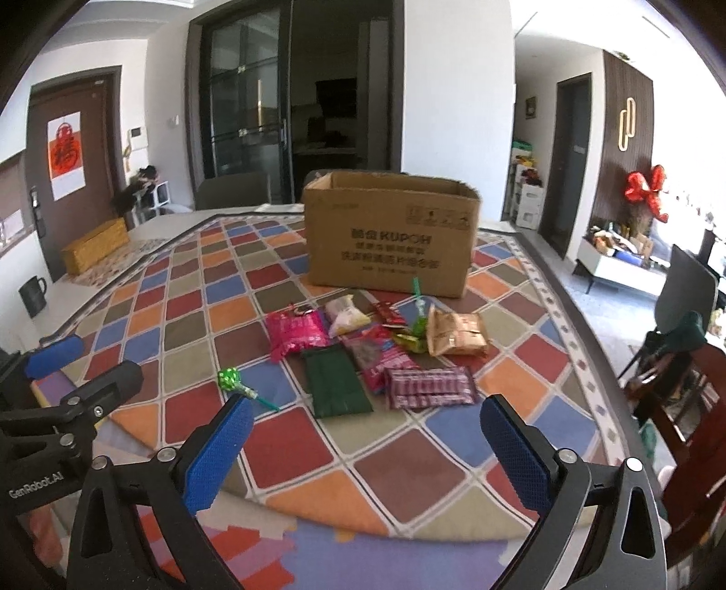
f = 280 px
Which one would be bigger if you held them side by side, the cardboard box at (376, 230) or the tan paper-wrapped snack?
The cardboard box.
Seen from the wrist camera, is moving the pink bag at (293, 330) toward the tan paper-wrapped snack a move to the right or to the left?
Right.
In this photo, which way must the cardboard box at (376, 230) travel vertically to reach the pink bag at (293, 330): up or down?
Down.
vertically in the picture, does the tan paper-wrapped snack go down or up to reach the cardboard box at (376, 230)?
Up.
